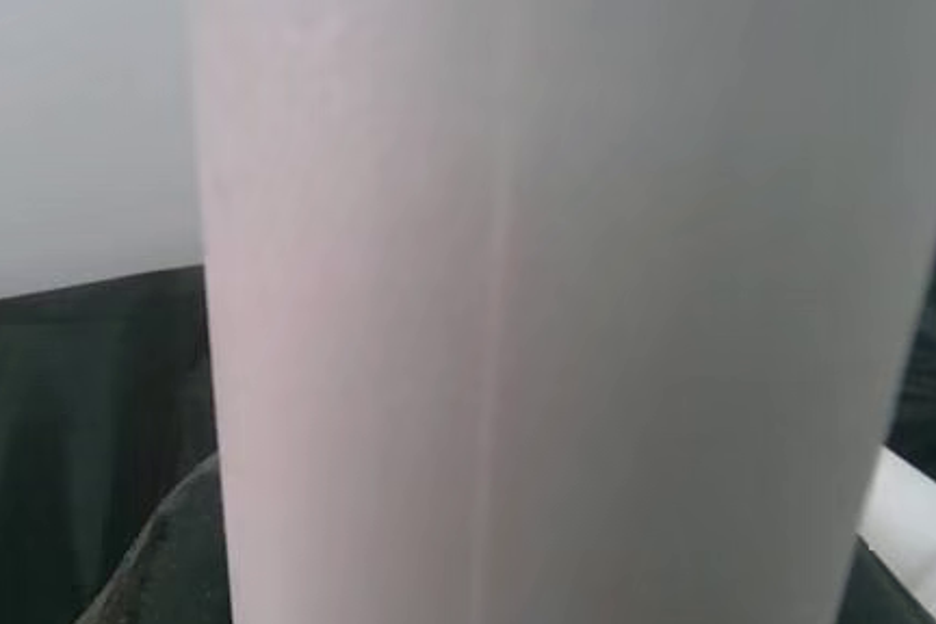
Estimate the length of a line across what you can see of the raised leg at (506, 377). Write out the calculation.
Physical size ≈ 4.6 cm
Edges: (213, 377), (900, 377)
Size in pixels = 900 - 213 = 687 px
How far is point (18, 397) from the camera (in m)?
0.398
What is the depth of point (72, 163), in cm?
58.2
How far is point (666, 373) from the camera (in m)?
0.051
